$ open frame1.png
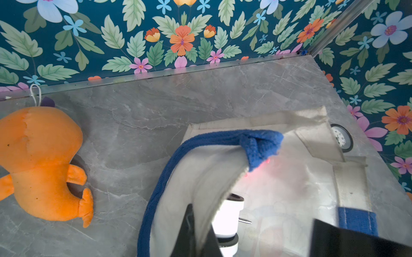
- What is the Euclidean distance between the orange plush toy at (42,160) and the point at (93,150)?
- Roughly 3.5 inches in a straight line.
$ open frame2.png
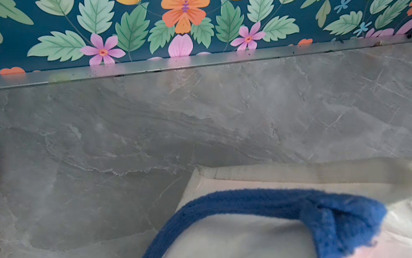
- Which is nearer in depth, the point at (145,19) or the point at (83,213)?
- Closer: the point at (83,213)
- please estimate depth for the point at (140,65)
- It's about 18.3 inches away.
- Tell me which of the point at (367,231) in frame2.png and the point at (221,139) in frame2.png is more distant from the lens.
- The point at (221,139) in frame2.png is farther.
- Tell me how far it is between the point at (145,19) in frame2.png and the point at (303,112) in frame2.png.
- 11.1 inches
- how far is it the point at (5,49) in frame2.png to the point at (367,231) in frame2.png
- Close to 18.4 inches.
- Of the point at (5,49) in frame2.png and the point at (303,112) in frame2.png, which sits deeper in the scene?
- Looks like the point at (303,112) in frame2.png.
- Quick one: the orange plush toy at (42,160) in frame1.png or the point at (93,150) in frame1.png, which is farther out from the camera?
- The point at (93,150) in frame1.png lies farther out.
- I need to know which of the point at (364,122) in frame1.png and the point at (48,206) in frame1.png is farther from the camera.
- That's the point at (364,122) in frame1.png.
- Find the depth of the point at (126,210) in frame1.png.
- About 11.7 inches.
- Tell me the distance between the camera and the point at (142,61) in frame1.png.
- It's 16.3 inches away.
